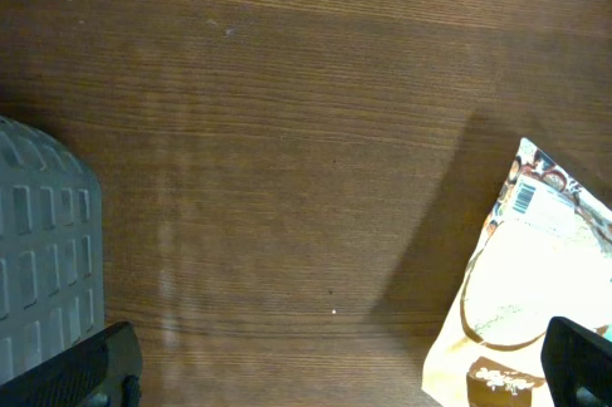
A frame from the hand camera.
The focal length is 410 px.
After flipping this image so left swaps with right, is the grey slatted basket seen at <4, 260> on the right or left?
right

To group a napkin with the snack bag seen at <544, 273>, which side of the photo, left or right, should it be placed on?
right

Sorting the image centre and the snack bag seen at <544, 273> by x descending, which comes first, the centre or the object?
the object

